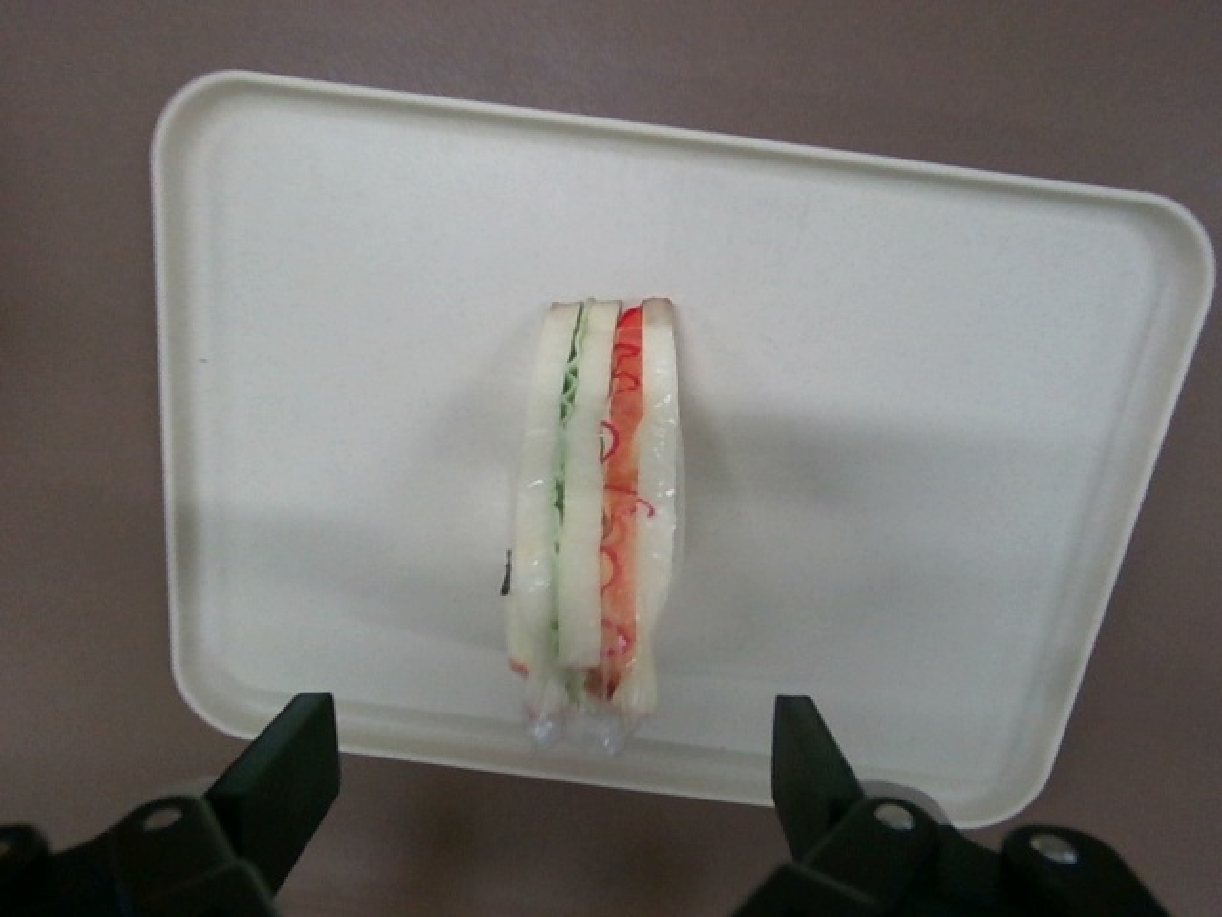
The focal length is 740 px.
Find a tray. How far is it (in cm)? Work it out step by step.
Pixel: (900, 440)
Edge pixels: (160, 394), (1135, 523)
Size in pixels = √((1135 - 160)² + (523 - 394)²) = 983 px
Real size ≈ 38.1 cm
Distance from the camera = focal length × real size / size in pixels = 740 × 38.1 / 983 = 28.7 cm
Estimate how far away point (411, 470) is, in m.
0.296
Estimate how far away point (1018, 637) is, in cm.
30.4
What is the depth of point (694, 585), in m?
0.304
